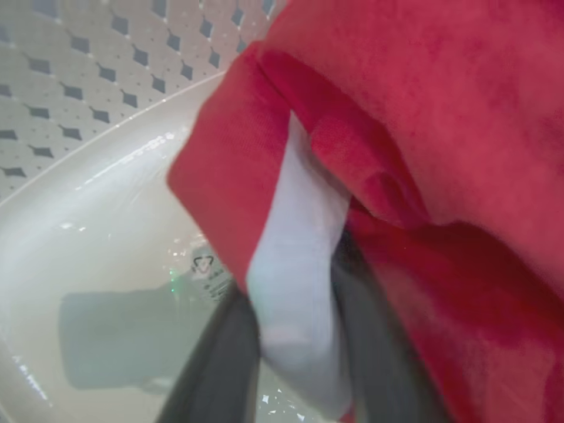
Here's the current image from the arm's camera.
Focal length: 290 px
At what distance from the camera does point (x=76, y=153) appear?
14.0 cm

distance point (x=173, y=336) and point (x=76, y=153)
10.2 cm

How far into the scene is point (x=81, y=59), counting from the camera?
10.2 cm

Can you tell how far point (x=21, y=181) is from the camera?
13.5 cm

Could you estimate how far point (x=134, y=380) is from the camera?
15.6 cm

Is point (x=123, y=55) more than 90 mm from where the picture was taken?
Yes

